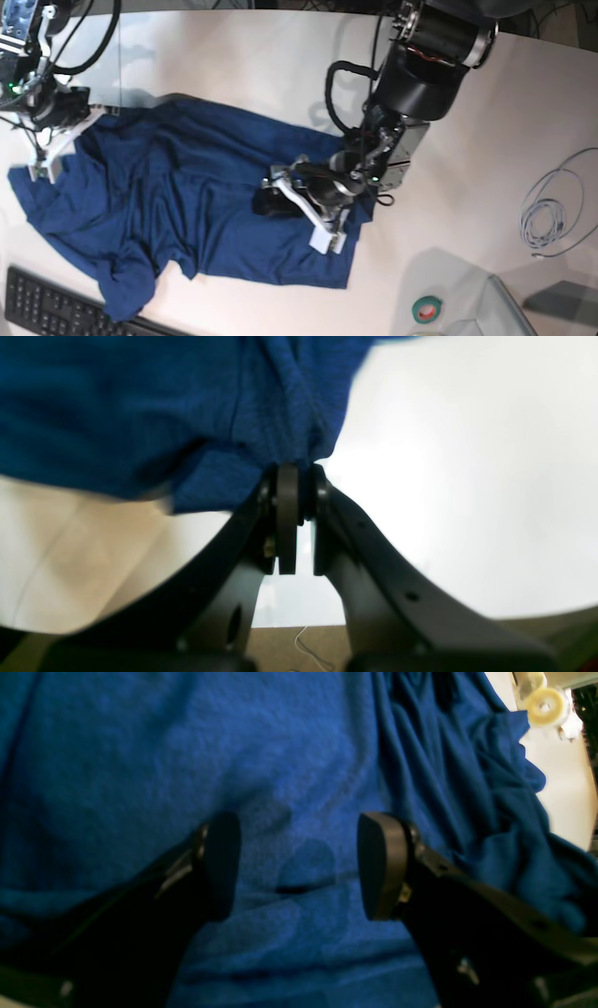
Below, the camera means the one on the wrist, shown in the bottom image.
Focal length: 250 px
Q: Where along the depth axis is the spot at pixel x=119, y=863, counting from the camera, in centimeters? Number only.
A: 12.8
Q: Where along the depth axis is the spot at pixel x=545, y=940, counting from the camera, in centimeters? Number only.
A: 4.8
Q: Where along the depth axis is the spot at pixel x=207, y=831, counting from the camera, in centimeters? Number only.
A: 8.3
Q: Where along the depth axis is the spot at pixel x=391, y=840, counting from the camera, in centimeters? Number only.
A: 8.3
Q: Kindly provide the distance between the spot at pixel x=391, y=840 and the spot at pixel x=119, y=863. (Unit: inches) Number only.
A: 5.2
